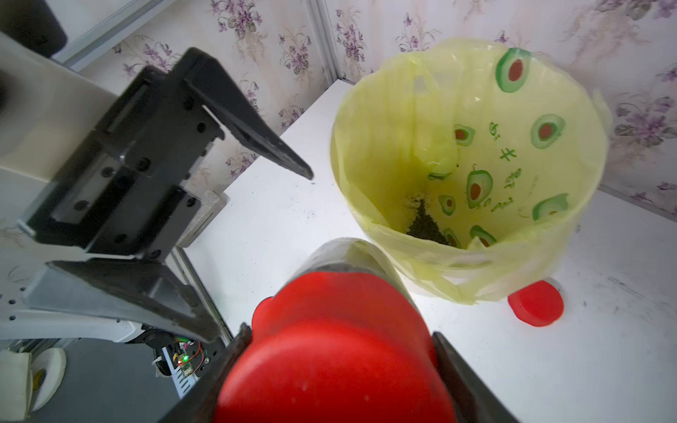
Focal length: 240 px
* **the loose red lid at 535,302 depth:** 39 cm
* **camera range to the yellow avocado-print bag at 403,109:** 36 cm
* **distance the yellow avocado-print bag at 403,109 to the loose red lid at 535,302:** 36 cm
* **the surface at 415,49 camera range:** 59 cm
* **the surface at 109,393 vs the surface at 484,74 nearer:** The surface at 484,74
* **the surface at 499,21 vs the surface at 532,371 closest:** The surface at 532,371
